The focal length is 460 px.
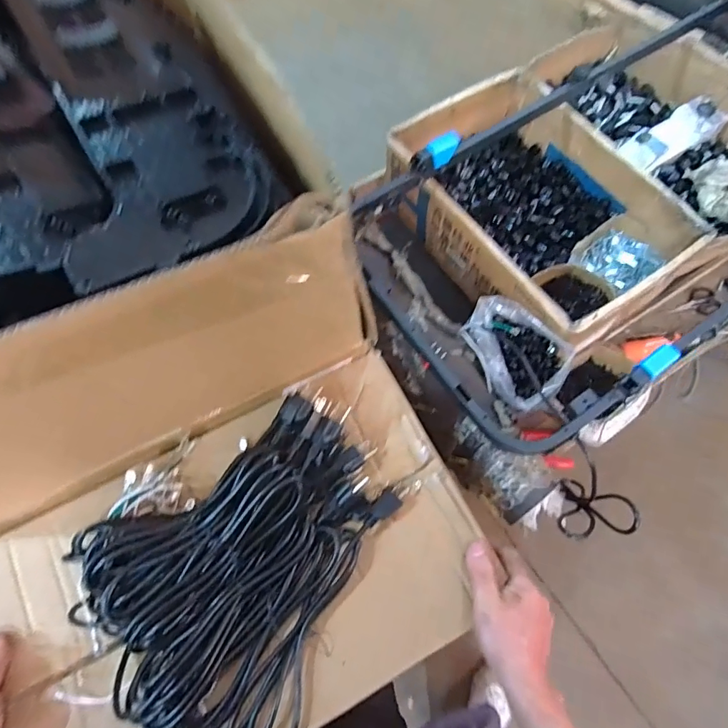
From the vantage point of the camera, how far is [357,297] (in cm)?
50.0

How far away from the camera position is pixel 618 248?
0.903m

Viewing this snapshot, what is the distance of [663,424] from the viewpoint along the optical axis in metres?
1.514

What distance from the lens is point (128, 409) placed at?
501 millimetres

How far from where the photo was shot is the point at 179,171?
1.385ft

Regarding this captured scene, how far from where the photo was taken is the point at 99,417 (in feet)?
1.628

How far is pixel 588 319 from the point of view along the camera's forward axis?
70.6 cm

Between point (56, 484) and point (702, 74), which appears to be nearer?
point (56, 484)

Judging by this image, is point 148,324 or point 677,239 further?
point 677,239

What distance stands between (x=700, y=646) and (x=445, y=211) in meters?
1.443

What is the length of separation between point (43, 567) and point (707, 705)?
1699 mm

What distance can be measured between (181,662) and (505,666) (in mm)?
322

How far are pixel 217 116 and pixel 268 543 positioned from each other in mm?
444

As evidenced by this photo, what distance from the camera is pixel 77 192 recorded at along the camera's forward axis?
0.433 meters

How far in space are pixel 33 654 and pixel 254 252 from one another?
19.89 inches

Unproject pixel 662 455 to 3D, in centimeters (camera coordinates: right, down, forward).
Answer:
(101.0, 30.9, 150.4)

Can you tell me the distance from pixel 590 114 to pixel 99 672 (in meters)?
1.344

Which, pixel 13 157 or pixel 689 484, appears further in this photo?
pixel 689 484

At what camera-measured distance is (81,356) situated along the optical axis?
1.311 ft

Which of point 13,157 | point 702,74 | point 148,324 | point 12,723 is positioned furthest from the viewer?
point 702,74

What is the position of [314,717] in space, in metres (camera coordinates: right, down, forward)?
(-0.049, 0.357, 0.472)

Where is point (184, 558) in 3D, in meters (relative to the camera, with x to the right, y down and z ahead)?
(-0.187, 0.204, 0.501)

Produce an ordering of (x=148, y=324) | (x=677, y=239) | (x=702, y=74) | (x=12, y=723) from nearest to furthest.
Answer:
(x=148, y=324) → (x=12, y=723) → (x=677, y=239) → (x=702, y=74)
